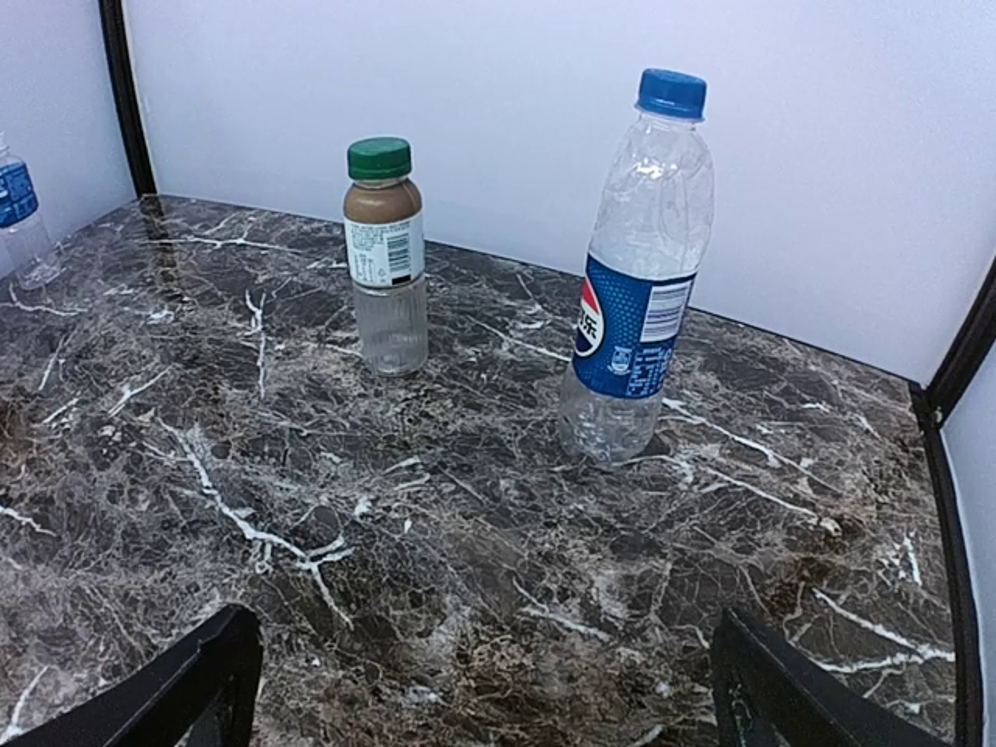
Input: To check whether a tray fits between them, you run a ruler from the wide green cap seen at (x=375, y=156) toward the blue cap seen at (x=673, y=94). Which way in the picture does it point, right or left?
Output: right
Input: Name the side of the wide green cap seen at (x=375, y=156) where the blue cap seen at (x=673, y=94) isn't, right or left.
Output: left
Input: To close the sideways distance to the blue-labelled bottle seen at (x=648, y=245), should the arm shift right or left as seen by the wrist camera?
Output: right
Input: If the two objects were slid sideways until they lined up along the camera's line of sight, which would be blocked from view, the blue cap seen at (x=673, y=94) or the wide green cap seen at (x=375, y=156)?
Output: the wide green cap
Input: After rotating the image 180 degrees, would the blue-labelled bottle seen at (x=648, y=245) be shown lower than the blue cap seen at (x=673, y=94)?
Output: no
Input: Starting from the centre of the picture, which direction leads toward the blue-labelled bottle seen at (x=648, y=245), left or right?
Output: right
